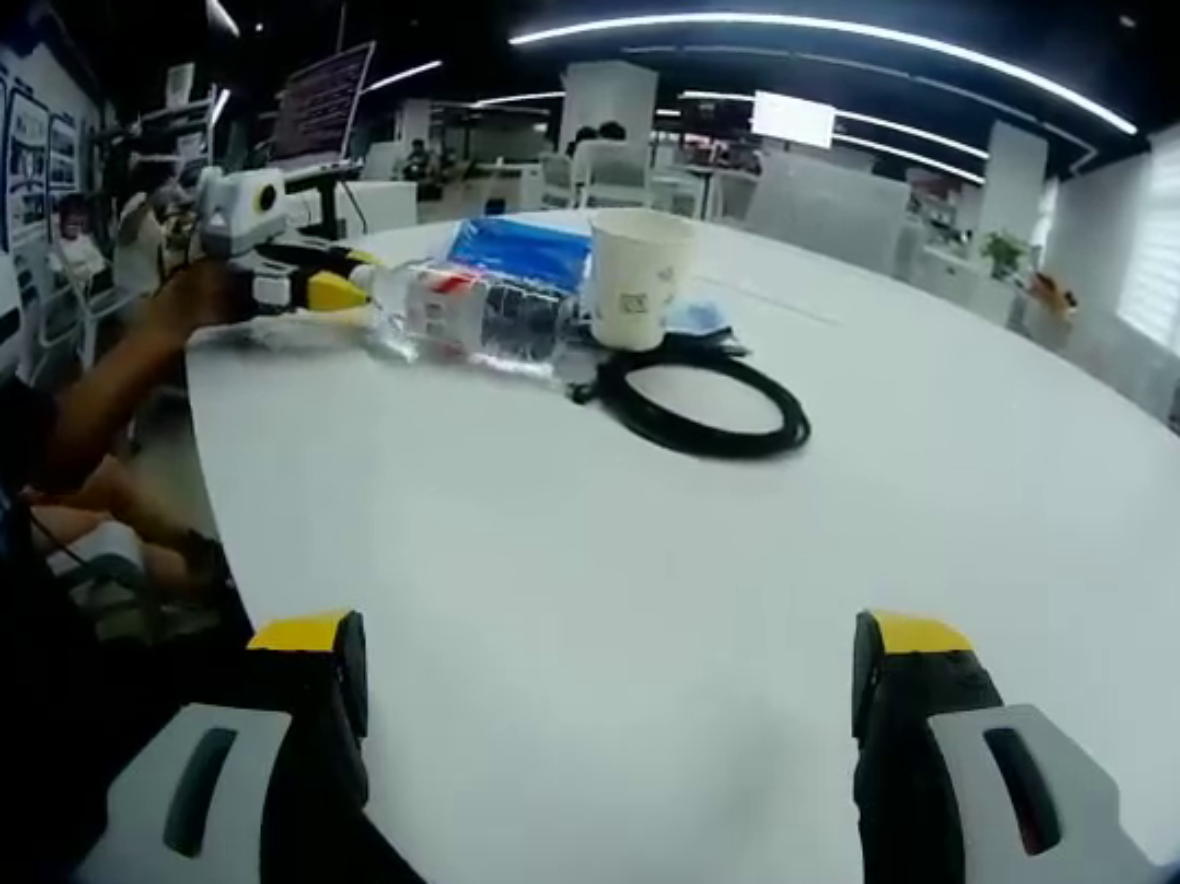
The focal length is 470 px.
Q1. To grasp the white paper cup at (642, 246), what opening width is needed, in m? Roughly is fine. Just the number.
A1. 0.06

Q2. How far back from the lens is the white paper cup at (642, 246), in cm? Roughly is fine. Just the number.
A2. 27

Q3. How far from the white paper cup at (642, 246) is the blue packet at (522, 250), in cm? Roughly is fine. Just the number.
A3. 14

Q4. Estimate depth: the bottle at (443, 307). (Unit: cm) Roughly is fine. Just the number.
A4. 30

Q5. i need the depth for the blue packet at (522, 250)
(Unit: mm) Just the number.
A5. 374

